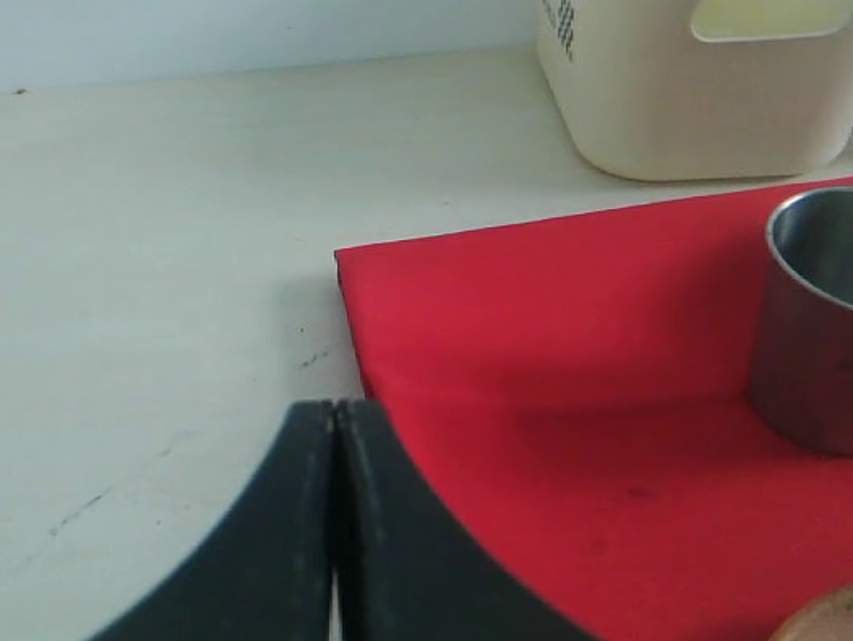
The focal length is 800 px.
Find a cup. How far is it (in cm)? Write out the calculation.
Location: (800, 375)
Edges: (800, 195), (800, 442)
Apparent span = 442 - 195 = 247 px
Physical span ≈ 9.4 cm
Distance = focal length * physical span / apparent span = 800 * 9.4 / 247 = 30.4 cm
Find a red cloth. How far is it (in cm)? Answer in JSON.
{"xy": [555, 364], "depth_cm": 34.9}
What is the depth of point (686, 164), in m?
0.473
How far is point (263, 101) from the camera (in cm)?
62.5
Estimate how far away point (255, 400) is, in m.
0.365
